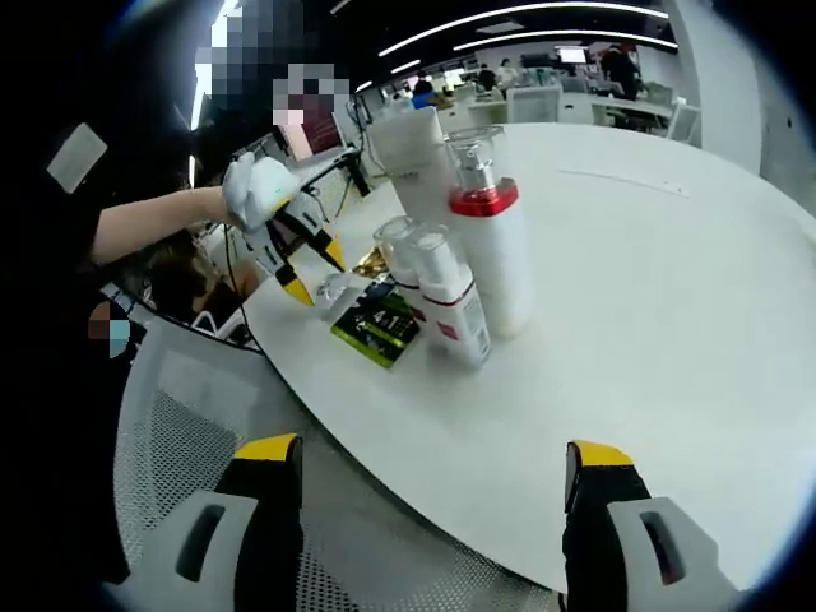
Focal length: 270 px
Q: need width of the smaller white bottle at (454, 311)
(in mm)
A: 33 mm.
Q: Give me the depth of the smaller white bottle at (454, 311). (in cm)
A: 16.5 cm.
